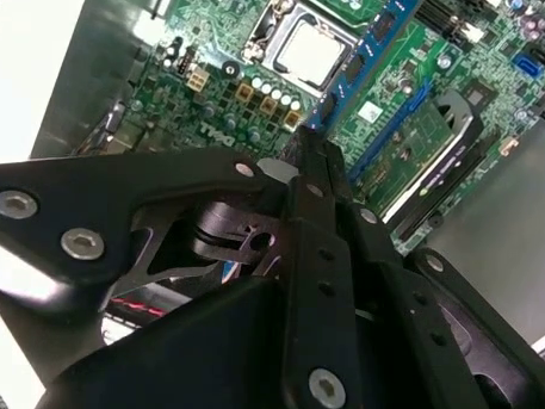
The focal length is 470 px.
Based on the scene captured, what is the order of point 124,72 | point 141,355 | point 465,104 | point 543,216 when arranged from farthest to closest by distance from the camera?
1. point 124,72
2. point 543,216
3. point 465,104
4. point 141,355

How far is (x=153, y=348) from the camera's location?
0.218ft

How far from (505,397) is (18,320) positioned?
0.305ft

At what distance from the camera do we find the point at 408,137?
0.289 metres

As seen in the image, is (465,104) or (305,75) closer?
(465,104)

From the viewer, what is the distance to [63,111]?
20.1cm

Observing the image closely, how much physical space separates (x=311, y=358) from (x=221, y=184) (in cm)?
4.9

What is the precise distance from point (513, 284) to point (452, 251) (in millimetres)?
65

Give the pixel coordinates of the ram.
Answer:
(386, 26)

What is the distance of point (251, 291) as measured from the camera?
0.279 feet

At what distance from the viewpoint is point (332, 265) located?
91mm

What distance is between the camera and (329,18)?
0.281m

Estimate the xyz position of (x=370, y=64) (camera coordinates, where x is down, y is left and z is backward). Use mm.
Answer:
(-50, -35, -168)

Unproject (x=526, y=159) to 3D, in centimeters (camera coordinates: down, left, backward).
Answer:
(-3.0, -16.9, -31.0)

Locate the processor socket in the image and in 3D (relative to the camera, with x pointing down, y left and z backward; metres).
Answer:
(310, 50), at (-0.096, -0.024, -0.290)

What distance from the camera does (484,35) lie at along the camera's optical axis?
28.3 cm

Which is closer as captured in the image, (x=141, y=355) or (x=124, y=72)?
(x=141, y=355)

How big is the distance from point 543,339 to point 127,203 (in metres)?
0.207

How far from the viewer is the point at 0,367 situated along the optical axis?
0.074 m
